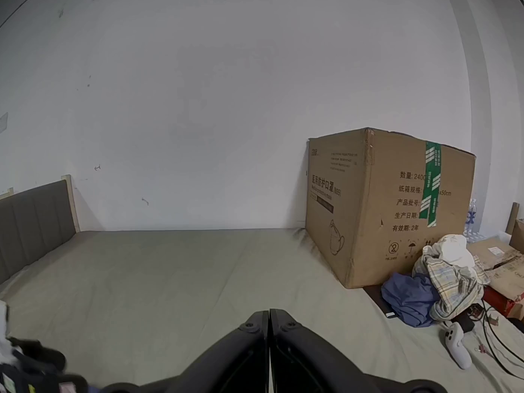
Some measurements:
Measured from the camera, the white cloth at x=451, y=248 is 52.1 centimeters away.
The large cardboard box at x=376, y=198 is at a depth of 56.1 centimeters.
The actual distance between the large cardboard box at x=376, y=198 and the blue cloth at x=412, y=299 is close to 30.8 centimeters.
